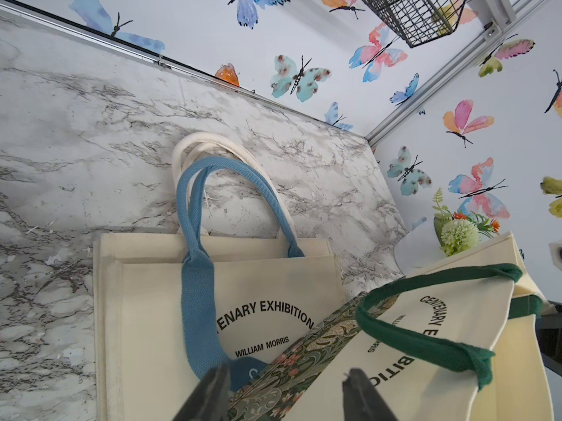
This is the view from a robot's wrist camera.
lens-to-point at column 5, row 46 distance ... 0.337 m
distance from camera to the point at column 153, row 251 ... 0.303 m
line length the point at column 335, row 155 to the point at column 98, row 409 ... 0.629 m
the point at column 98, row 409 camera distance ... 0.230 m
the point at column 335, row 155 distance from lens ... 0.695 m
distance camera to the point at column 198, row 233 ... 0.328 m
d(the point at column 370, row 72, the point at column 441, row 151) ... 0.287 m
